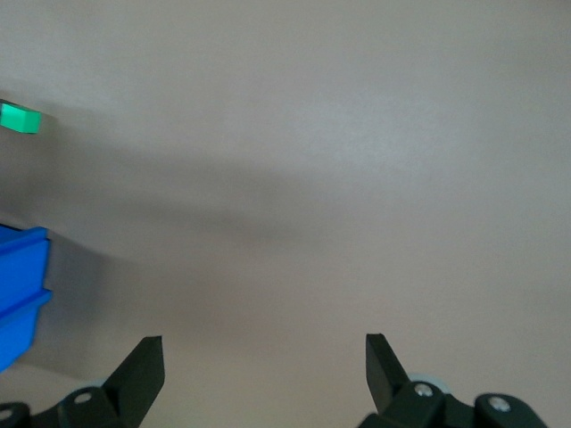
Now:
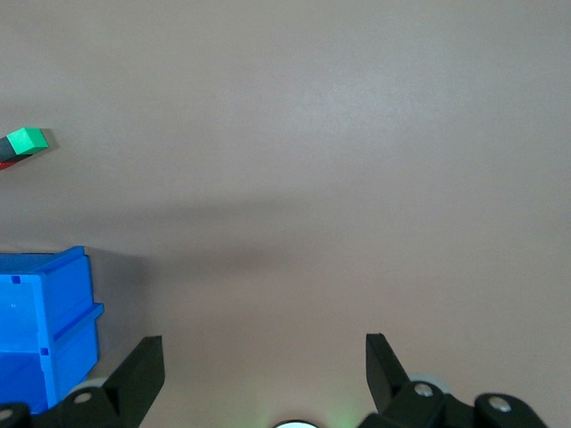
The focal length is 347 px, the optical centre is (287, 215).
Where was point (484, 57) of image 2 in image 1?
[497, 165]
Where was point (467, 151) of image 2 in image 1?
[454, 248]
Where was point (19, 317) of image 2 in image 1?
out of view
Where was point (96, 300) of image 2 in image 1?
[46, 286]
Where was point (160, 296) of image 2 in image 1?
[112, 300]
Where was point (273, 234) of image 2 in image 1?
[242, 273]
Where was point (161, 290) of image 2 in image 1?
[116, 294]
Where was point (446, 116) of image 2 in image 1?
[444, 209]
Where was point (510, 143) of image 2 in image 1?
[498, 253]
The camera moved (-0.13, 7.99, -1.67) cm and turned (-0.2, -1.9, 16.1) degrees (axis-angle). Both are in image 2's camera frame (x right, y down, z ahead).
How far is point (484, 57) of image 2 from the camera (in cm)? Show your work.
Same point in image 1: (497, 165)
Lens distortion: small
Corrected for the turn = (497, 165) rotated by (0.2, 1.9, -16.1) degrees = (490, 104)
Disparity in y = 104 - 57 = 47 px
Pixels from centre = 104 - 215 = -111 px
Depth = (focal length * move down - pixels from centre * move ahead) / disparity = (347 * 7.99 - (-111) * (-1.67)) / 47 = (2772.53 - 185.37) / 47 = 2587.16 / 47 = 55.0 cm
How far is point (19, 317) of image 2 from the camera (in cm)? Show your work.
Same point in image 1: out of view, so can't triangulate
Depth ~ 67.0 cm
